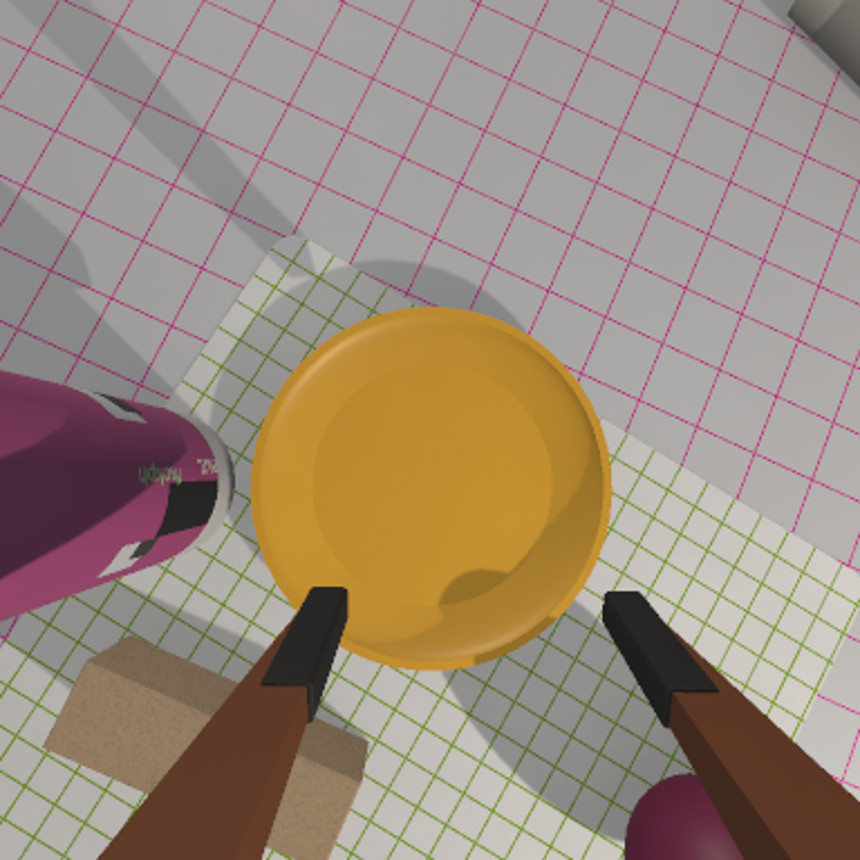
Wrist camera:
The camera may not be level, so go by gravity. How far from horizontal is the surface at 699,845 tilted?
64°

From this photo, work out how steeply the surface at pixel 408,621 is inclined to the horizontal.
21°

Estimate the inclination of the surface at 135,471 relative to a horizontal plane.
90°

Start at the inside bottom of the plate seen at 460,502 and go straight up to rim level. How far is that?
0.9 centimeters

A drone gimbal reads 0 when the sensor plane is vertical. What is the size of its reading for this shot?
85°

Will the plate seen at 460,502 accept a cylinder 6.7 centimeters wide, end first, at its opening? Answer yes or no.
yes

